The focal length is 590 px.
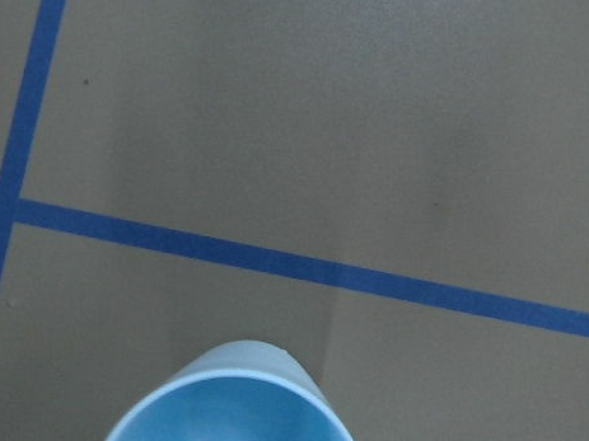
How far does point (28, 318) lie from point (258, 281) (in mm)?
94

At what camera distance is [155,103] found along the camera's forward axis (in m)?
0.24

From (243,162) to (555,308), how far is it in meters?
0.14

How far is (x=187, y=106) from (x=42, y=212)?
73 mm

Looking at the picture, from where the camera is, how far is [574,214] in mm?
245

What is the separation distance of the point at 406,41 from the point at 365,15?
0.02 metres

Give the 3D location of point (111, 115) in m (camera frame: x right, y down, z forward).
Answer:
(-0.075, -0.043, 0.241)

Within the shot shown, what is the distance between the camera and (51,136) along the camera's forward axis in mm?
241

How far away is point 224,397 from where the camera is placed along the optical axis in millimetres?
245

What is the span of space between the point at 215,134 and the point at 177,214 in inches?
1.44

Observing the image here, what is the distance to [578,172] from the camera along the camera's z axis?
24.5 cm

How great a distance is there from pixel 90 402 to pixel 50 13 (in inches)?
6.30

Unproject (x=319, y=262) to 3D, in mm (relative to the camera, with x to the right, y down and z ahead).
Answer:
(11, 17, 244)

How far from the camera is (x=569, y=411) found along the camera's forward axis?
0.817 feet

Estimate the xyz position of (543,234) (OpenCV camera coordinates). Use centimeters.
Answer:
(10.5, 0.6, 24.6)

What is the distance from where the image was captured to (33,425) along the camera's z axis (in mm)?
245

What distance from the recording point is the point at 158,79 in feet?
0.79

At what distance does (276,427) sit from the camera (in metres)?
0.24
